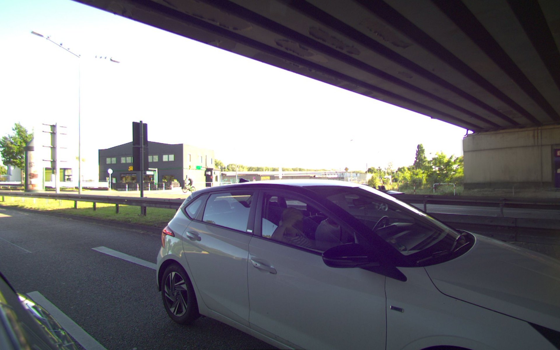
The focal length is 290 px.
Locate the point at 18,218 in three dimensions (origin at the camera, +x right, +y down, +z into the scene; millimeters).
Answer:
(-10966, 1849, 12426)

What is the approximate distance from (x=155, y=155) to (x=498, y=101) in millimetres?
46955

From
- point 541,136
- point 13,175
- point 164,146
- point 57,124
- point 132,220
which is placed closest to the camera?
point 132,220

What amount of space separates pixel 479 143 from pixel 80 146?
2762 centimetres

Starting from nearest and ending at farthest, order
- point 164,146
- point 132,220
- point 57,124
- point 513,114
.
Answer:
1. point 132,220
2. point 513,114
3. point 57,124
4. point 164,146

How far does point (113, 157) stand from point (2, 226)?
4657cm

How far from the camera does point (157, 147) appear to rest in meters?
49.2

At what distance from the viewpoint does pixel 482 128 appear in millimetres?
21396

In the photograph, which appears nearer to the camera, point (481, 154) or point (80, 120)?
point (80, 120)

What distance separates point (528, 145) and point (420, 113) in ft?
31.2

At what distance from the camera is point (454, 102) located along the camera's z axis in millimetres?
13939

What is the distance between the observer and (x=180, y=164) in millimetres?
47871

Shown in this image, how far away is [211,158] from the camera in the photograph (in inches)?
2232

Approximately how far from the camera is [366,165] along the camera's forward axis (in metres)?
37.7

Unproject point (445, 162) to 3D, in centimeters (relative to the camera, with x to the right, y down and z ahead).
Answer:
(2795, -177, 4790)

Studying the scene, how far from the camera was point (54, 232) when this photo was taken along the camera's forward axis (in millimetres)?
8662

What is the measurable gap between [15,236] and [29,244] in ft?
5.73

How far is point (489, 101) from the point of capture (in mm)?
14070

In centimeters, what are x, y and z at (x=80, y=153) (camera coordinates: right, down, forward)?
(-1287, -130, 1914)

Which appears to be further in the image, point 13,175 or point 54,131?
point 13,175

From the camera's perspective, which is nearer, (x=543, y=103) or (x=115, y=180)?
(x=543, y=103)

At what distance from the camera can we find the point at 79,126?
63.1ft

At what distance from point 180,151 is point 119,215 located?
38.4m
